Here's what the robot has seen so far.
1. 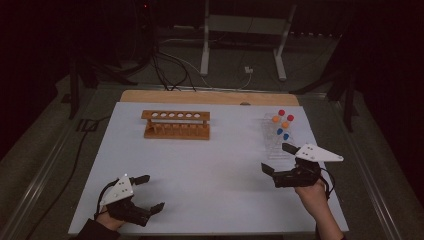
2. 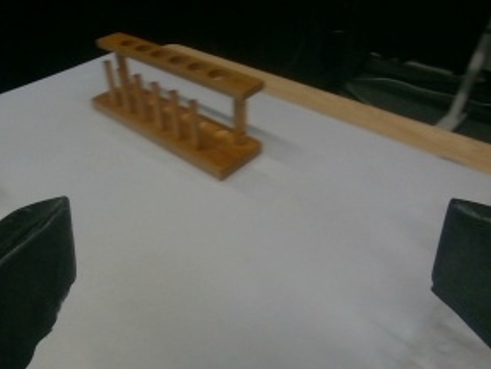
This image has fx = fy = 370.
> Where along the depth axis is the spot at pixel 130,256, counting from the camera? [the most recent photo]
12 inches
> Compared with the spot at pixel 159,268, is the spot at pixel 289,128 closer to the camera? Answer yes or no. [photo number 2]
no
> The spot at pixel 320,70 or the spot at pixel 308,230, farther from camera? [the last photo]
the spot at pixel 320,70
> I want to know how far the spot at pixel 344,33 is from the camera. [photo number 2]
64 inches
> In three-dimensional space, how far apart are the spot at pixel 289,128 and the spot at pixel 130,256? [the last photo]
10 inches
